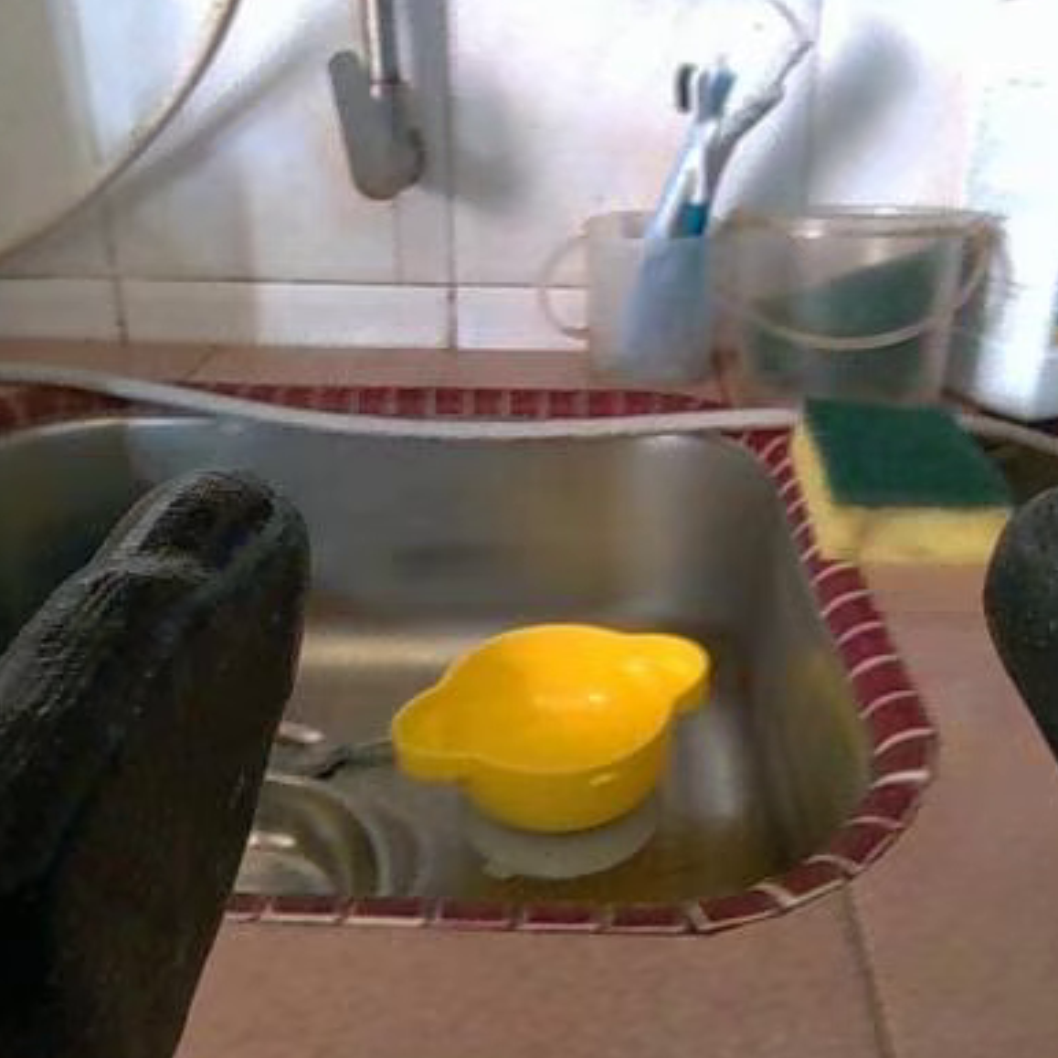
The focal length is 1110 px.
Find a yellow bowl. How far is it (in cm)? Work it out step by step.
Pixel: (544, 719)
Edge pixels: (398, 711), (665, 740)
Size in pixels = sqrt((665 - 398)^2 + (740 - 711)^2) = 269 px
Real size: about 11.7 cm
Depth = focal length * real size / size in pixels = 1110 * 11.7 / 269 = 48.3 cm
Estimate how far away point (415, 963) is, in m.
0.237
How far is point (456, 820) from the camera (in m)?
0.505
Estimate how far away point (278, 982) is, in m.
0.232
